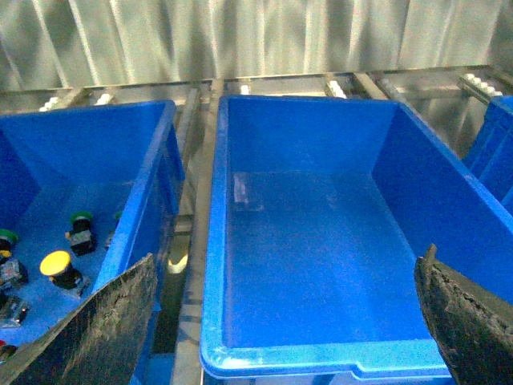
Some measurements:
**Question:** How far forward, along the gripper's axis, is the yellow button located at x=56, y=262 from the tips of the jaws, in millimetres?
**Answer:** About 251 mm

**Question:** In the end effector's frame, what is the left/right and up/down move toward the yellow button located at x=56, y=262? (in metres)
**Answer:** 0.281 m to the left, 0.224 m down

